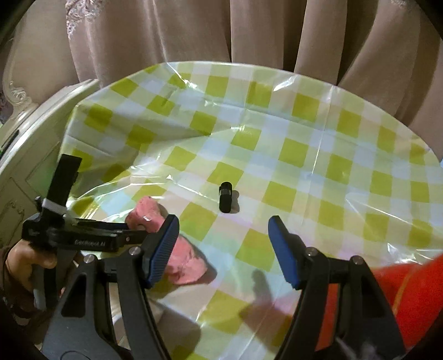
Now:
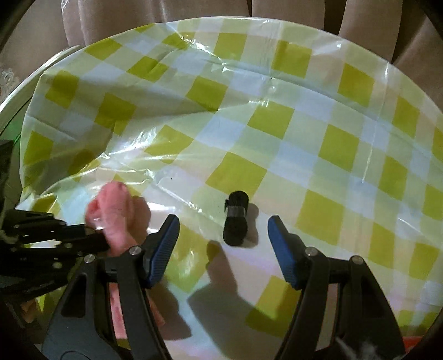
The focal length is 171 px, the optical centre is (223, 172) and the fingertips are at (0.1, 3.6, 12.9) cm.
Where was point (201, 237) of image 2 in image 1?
[206, 209]
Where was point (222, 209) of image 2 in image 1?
[217, 194]
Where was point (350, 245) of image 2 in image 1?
[301, 212]
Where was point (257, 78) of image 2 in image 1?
[236, 110]
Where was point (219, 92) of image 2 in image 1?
[211, 122]
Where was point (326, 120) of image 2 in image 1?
[284, 135]
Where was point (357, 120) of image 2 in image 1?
[307, 133]
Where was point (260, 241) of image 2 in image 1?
[241, 210]
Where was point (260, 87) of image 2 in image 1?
[238, 117]
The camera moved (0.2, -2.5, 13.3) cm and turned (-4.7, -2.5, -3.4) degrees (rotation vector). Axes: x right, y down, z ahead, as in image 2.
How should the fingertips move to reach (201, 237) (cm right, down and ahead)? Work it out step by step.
In image 1: (206, 209)
Lens distortion: small
Corrected for the turn = (206, 209) rotated by (4.7, 2.5, 3.4) degrees = (212, 194)
Disparity in y = 194 - 237 = -43 px
Pixels from centre = 194 - 172 = 22 px
Depth = (focal length * move down - pixels from centre * move ahead) / disparity = (171 * (-2.5) - 22 * 13.3) / (-43) = (-427.5 - 292.6) / (-43) = -720.1 / (-43) = 16.7 cm
Right of the camera ≈ -2.3 cm
Down from the camera ≈ 6.7 cm
Offset = (right, down, depth) - fingertips = (-2.3, 6.7, 16.7) - (0.1, 3.6, 12.9) = (-2.4, 3.1, 3.8) cm
Would closing now pinch that exact spot? no
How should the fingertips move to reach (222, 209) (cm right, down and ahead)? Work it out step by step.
In image 1: (217, 194)
Lens distortion: small
Corrected for the turn = (217, 194) rotated by (4.7, 2.5, 3.4) degrees = (224, 180)
Disparity in y = 180 - 209 = -29 px
Pixels from centre = 180 - 172 = 8 px
Depth = (focal length * move down - pixels from centre * move ahead) / disparity = (171 * (-2.5) - 8 * 13.3) / (-29) = (-427.5 - 106.4) / (-29) = -533.9 / (-29) = 18.4 cm
Right of the camera = (x - centre x) * depth / focal length = (222 - 223) * 18.4 / 171 = -0.1 cm
Down from the camera = (y - centre y) * depth / focal length = (209 - 172) * 18.4 / 171 = 4.0 cm
Offset = (right, down, depth) - fingertips = (-0.1, 4.0, 18.4) - (0.1, 3.6, 12.9) = (-0.2, 0.4, 5.5) cm
Would closing now pinch that exact spot? no
